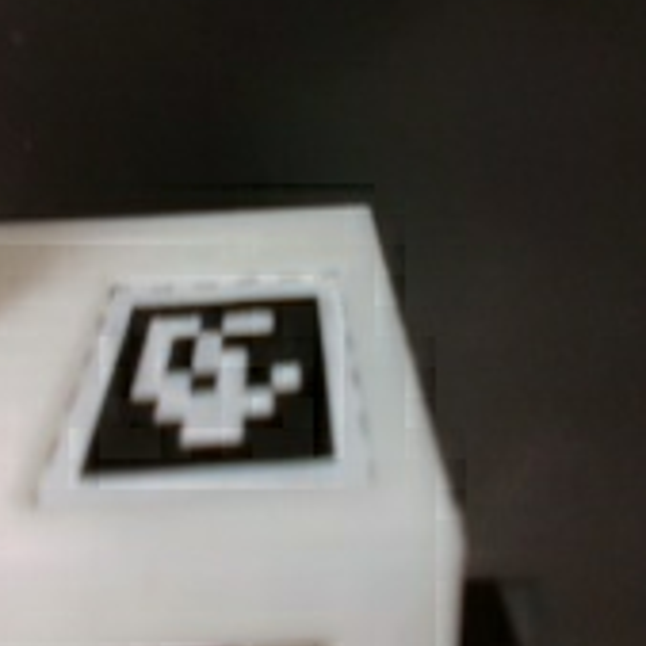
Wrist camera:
Find the distance between pixel column 590, row 422 and the camera.
A. 24 centimeters
B. 15 centimeters
B. 15 centimeters
What is the Euclidean distance between pixel column 575, row 556 and pixel column 162, row 24?
A. 12 centimeters
B. 7 centimeters
C. 23 centimeters
A. 12 centimeters
Under 6.4 centimeters from the camera, pixel column 55, row 193?
A. Yes
B. No
B. No
Please determine how far apart pixel column 563, row 556 and pixel column 590, row 422 are. Answer in cm. Roughly is fine.
2 centimeters
